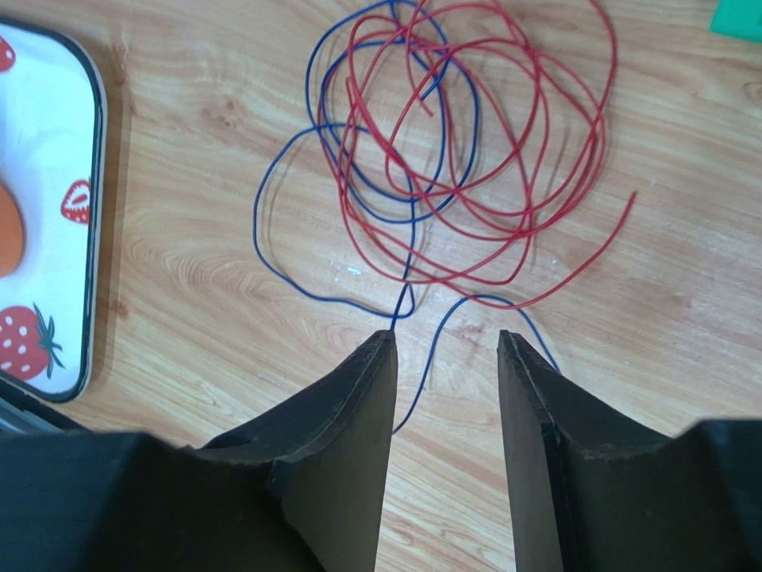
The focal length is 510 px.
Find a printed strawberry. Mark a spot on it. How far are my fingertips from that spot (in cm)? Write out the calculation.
Where the fingertips would meet: at (444, 343), depth ≈ 14.9 cm
Printed strawberry: at (17, 346), depth ≈ 40.6 cm
Ahead = object depth - fingertip depth = 40.6 - 14.9 = 25.7 cm
Right of the fingertips ≈ -34.3 cm
Down from the fingertips ≈ 3.3 cm
Straight-line distance = √(ahead² + right² + down²) = √(25.7² + (-34.3)² + 3.3²) = 43.0 cm
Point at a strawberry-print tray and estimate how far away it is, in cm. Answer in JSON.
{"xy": [25, 90], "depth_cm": 35.2}
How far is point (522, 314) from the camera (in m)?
0.272
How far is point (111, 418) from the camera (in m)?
0.395
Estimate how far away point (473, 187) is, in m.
0.267
